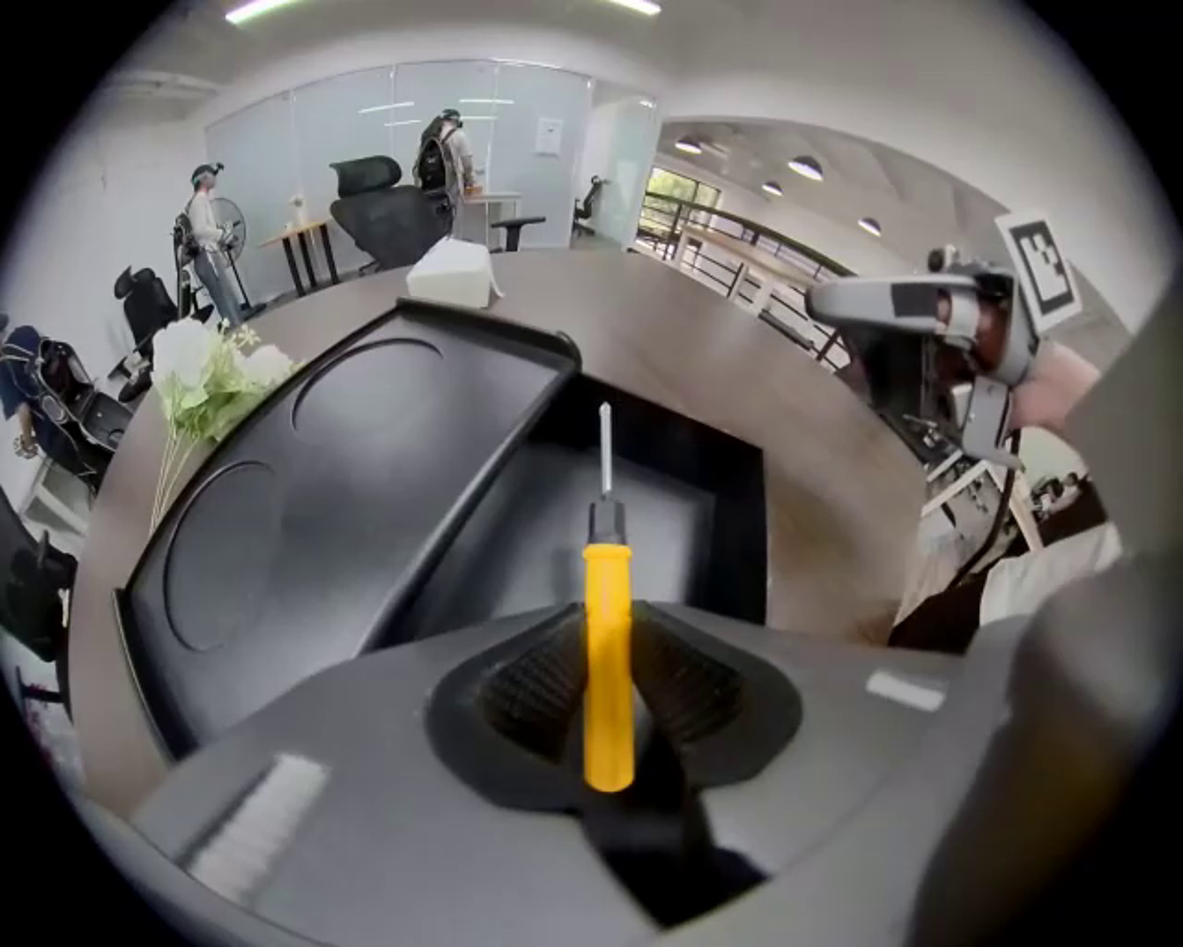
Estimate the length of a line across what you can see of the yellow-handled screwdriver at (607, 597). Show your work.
True size ~ 1.8 cm
Edges: (585, 597), (631, 597)
Size in the image = 631 - 585 = 46 px
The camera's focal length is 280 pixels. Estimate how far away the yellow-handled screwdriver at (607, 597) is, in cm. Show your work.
Depth = focal length * true size / size in the image = 280 * 1.8 / 46 = 11.0 cm
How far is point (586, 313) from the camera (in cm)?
34.0
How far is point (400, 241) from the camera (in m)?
0.716
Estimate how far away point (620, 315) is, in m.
0.354
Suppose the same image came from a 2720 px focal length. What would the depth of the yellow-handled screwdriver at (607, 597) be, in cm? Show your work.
Depth = focal length * true size / size in the image = 2720 * 1.8 / 46 = 106.4 cm
